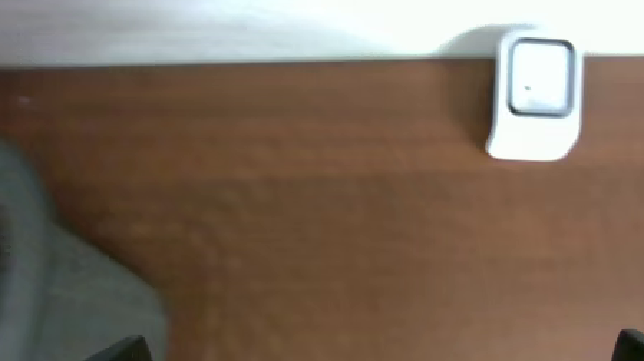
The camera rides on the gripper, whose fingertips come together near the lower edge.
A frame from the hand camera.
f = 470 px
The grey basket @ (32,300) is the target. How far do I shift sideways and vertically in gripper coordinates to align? 16.2cm to the left, 6.5cm down
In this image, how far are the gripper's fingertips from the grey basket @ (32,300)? about 20.0cm
